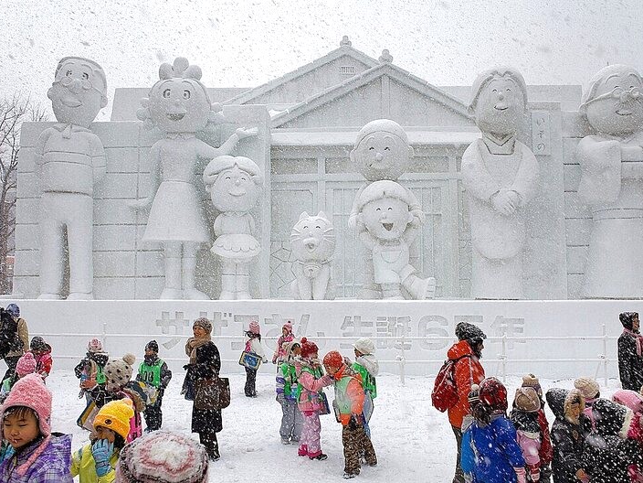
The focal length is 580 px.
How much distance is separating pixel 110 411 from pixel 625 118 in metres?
8.46

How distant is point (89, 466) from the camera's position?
2.63 metres

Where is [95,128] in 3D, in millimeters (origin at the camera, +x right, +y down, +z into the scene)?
(-3721, -1857, 9653)

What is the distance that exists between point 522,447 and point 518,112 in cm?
643

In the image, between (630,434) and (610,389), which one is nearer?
(630,434)

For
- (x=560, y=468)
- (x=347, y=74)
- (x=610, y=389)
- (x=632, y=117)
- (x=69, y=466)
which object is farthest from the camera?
(x=347, y=74)

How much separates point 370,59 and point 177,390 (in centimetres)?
1075

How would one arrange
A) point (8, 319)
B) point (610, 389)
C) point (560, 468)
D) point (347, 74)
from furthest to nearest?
1. point (347, 74)
2. point (610, 389)
3. point (8, 319)
4. point (560, 468)

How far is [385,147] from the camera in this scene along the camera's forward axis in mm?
8757

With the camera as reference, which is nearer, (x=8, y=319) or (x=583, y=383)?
(x=583, y=383)

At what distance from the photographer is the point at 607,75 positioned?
28.5ft

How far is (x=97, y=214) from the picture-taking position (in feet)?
31.6

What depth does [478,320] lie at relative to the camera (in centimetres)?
725

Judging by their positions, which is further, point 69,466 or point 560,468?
point 560,468

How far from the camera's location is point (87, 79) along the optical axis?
9.13 meters

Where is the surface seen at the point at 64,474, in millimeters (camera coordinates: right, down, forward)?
(-1002, 906, 2287)

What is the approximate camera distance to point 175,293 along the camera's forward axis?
9.04 meters

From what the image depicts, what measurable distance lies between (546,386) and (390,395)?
186 centimetres

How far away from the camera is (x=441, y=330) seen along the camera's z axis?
7229mm

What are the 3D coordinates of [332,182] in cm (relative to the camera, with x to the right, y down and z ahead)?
(21, -109, 1079)

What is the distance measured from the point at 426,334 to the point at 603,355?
79.0 inches

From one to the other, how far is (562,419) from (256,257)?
6741 millimetres

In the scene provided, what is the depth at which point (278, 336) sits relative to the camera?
7318mm
